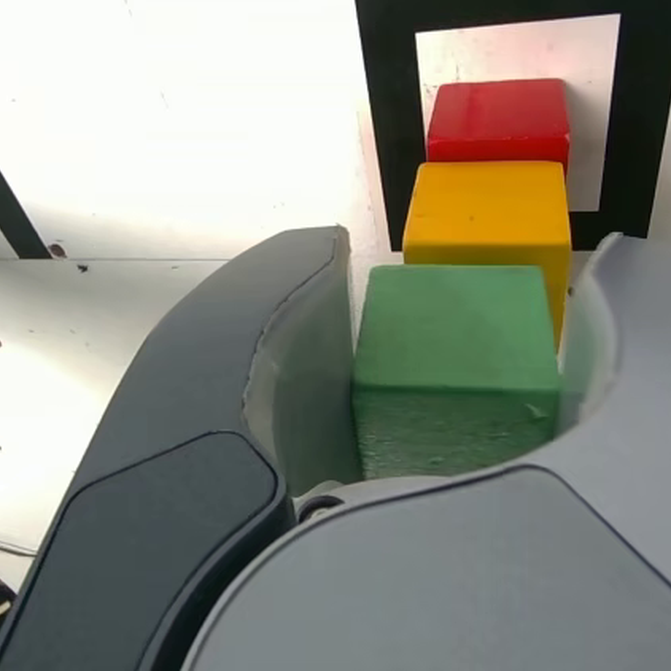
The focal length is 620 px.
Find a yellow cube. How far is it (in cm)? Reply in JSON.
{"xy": [479, 213], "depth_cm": 15.8}
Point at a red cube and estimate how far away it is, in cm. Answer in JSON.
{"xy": [511, 121], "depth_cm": 18.0}
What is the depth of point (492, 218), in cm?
15.6
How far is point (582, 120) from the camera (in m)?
0.21
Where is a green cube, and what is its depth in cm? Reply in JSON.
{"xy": [453, 368], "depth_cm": 11.3}
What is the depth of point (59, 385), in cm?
37.9
